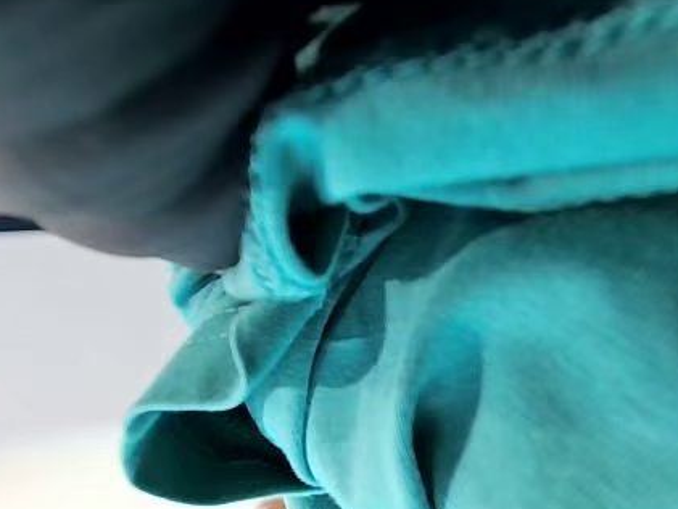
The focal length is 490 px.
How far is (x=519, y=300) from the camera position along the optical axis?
0.067m

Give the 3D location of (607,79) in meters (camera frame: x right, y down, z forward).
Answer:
(0.029, -0.019, 0.056)

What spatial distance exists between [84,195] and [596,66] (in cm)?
7.0

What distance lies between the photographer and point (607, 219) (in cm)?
6.7

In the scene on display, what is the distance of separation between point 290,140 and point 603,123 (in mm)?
40

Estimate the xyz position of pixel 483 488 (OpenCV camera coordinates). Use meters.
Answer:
(0.021, 0.033, 0.067)

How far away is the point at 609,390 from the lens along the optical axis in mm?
59

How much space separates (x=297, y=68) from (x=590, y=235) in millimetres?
48

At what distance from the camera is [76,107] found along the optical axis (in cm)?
6.3

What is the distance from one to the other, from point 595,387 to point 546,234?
2.2 cm

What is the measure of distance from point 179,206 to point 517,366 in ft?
0.187

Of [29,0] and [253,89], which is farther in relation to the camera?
[253,89]

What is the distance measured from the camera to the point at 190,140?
7.2cm

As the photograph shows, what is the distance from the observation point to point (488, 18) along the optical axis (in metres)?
0.065

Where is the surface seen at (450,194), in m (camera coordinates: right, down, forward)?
(0.016, -0.008, 0.071)

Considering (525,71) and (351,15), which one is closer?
(525,71)

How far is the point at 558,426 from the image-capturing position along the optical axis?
62 mm

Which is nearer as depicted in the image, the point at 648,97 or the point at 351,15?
the point at 648,97

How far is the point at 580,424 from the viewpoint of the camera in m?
0.060

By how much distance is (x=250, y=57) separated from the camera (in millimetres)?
68

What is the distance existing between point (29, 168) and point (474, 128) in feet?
0.200
